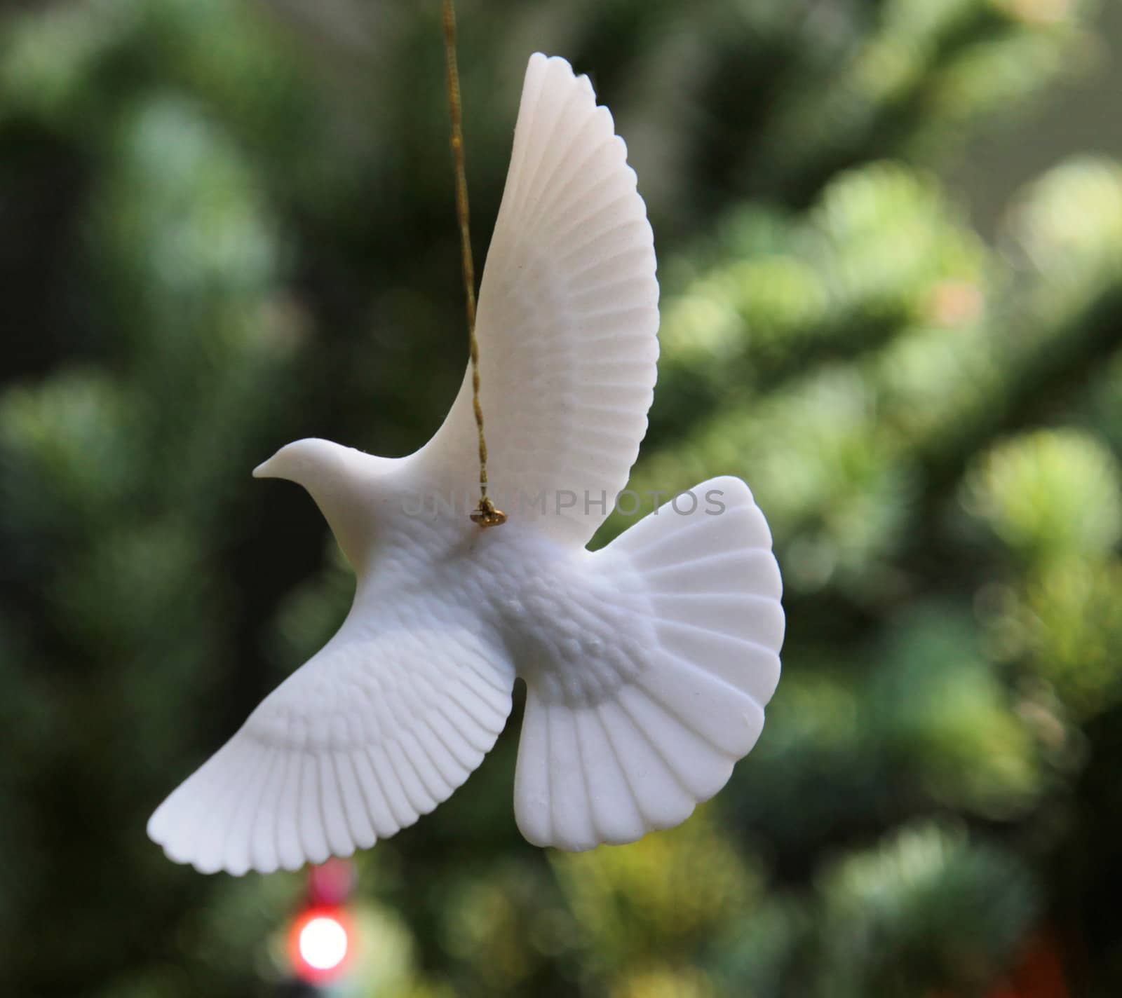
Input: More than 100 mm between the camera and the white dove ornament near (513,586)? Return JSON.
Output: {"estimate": true}
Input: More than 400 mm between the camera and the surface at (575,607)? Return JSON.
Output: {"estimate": false}
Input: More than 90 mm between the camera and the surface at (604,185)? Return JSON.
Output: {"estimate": true}
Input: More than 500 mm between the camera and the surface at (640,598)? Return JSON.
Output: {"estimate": false}
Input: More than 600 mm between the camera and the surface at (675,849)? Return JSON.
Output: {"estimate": false}
